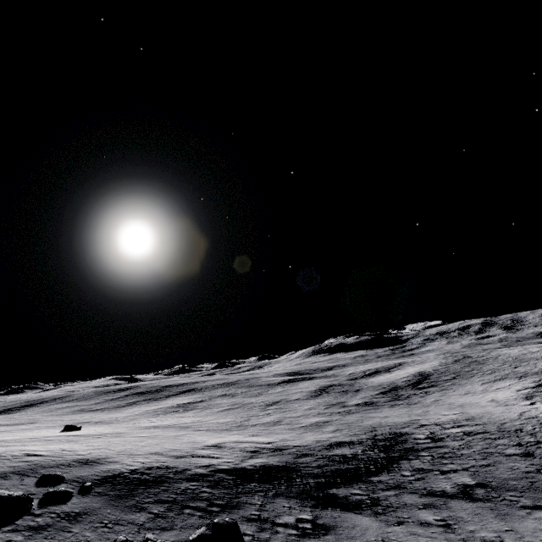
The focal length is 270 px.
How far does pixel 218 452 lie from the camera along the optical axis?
20.6m

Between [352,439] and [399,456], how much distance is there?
188 inches

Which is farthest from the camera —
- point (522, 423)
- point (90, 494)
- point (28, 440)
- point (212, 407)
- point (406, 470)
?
point (212, 407)

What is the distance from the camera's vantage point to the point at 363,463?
1923 cm

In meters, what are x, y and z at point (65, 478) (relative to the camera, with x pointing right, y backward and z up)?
(-10.48, -13.83, -10.57)

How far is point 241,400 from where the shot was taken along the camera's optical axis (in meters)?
55.4

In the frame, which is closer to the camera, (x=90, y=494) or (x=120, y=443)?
(x=90, y=494)

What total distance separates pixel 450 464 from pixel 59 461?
81.3 ft

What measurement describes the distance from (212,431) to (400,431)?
19.1 meters

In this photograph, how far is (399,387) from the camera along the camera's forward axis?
48750 millimetres

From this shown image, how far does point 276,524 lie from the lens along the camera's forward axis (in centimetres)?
1170

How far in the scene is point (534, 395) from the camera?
3250cm

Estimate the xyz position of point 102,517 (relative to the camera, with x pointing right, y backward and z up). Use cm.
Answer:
(-679, -1089, -992)

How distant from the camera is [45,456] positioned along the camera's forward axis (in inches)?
653

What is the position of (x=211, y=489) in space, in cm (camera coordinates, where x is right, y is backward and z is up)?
(-318, -1445, -1163)

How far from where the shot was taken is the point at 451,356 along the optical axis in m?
71.9

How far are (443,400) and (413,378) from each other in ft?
57.2

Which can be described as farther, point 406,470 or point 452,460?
point 452,460

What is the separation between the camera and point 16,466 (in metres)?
14.6

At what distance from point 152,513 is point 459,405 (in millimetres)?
36151

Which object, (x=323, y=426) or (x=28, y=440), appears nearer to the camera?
(x=28, y=440)

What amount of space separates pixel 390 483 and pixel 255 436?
1388 cm

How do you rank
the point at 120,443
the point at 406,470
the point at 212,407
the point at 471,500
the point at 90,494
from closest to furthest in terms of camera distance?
the point at 90,494 < the point at 471,500 < the point at 406,470 < the point at 120,443 < the point at 212,407
